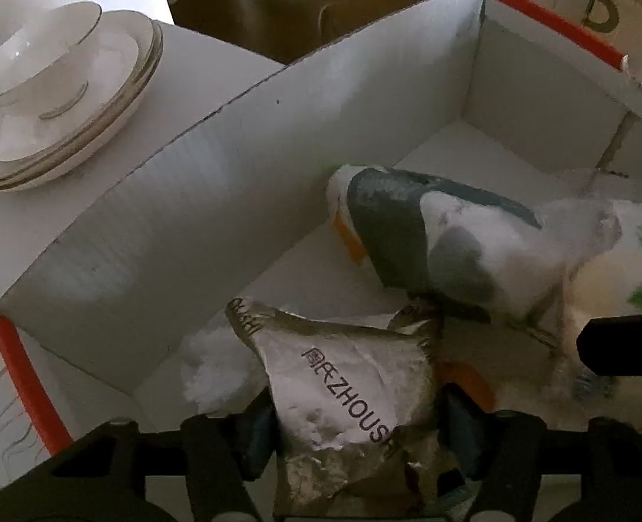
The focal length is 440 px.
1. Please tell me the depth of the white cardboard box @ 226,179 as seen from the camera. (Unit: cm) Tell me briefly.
The distance from the camera to the white cardboard box @ 226,179 is 17.4 centimeters.
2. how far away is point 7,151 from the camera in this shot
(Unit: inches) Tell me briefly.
The z-distance from the camera to point 7,151 is 10.5 inches.
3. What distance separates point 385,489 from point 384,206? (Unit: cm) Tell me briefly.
The segment joining point 385,489 and point 384,206 has a length of 10.7 centimeters.
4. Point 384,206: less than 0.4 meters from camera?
Yep
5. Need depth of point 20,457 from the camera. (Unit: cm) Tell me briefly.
From the viewpoint of this photo, point 20,457 is 19.7 centimeters away.
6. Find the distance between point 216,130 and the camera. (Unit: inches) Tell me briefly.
Looking through the camera, point 216,130 is about 6.1 inches away.
